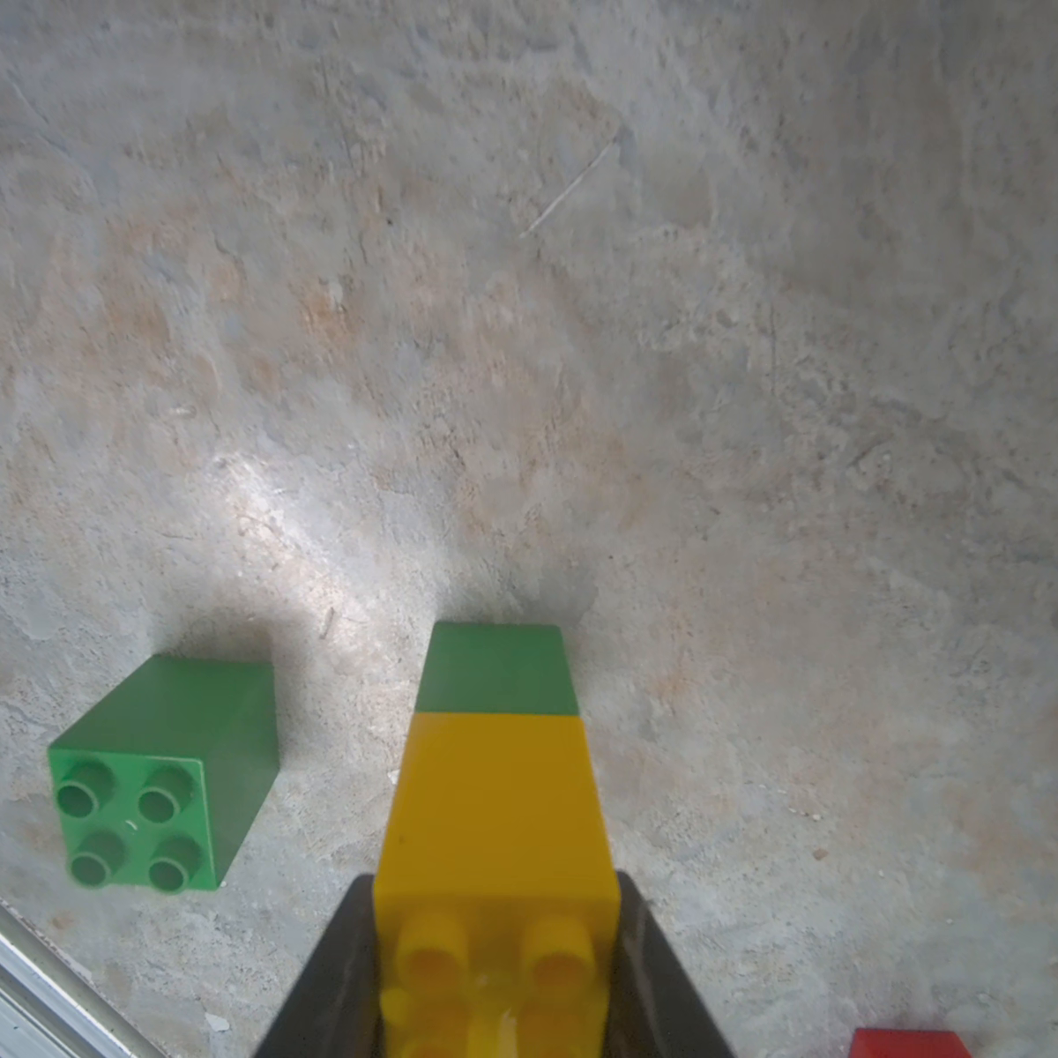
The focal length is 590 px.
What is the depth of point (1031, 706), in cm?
15.2
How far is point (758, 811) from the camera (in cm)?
16.3
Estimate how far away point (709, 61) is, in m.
0.116
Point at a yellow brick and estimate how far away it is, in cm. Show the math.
Location: (496, 883)
Edge pixels: (375, 885), (616, 885)
Span in the image = 616 - 375 = 241 px
Actual span ~ 3.1 cm
Distance from the camera = focal length * actual span / span in the image = 590 * 3.1 / 241 = 7.6 cm
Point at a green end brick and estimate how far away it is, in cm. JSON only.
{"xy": [161, 765], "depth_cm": 12.0}
